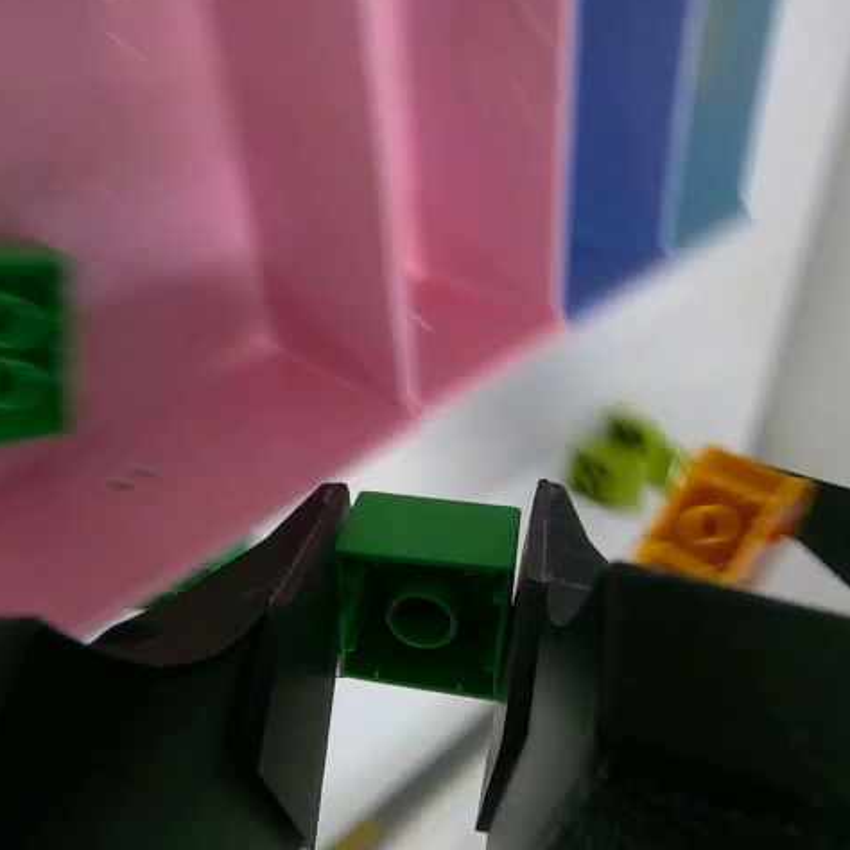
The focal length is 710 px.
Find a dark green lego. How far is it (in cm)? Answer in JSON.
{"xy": [427, 563], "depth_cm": 11.8}
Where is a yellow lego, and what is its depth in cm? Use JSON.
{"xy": [730, 508], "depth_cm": 22.7}
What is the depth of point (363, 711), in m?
0.385
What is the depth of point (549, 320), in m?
0.258
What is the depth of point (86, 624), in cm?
15.6
